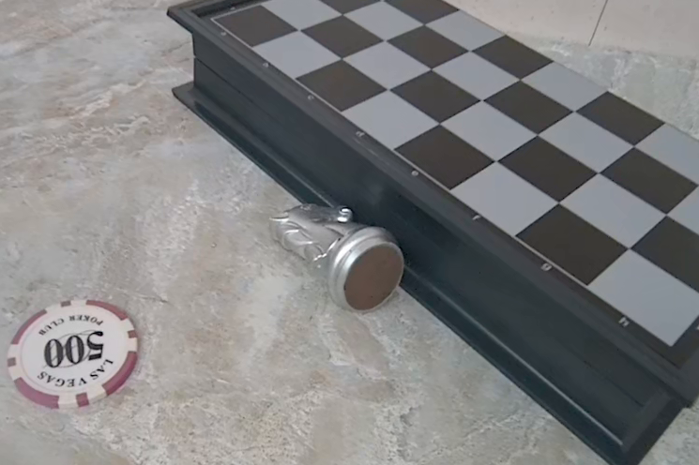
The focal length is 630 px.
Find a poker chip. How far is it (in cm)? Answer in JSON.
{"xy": [71, 358], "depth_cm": 20.4}
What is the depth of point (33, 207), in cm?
25.0
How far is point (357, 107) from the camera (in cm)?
24.7
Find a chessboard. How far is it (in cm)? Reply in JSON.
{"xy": [659, 237], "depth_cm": 21.4}
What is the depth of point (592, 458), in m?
0.202
